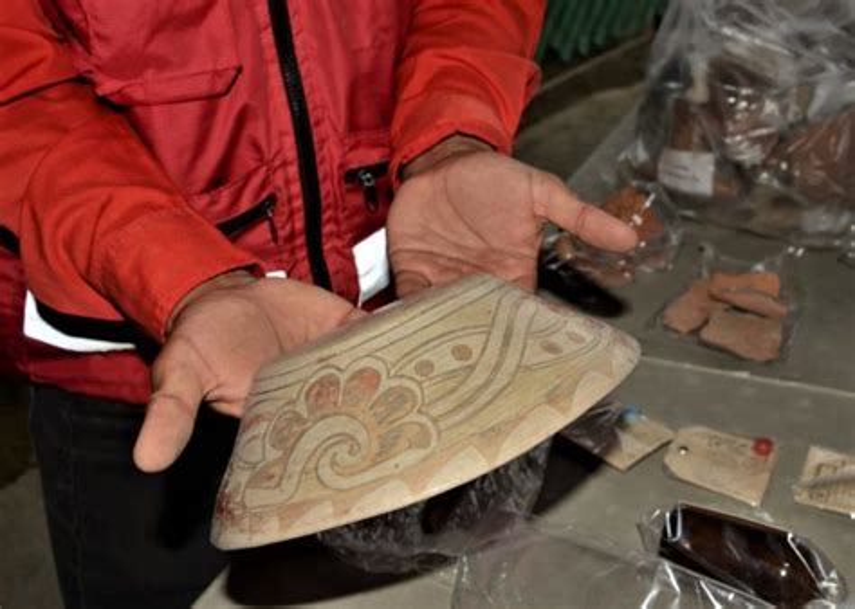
1. For this image, determine the depth of the paper tag at (722,462).
1.37m
2. camera to the terracotta shard at (410,406) distance pls
1.02m
3. Along its longest axis, how long is the reddish clay fragment at (745,336)?
0.07m
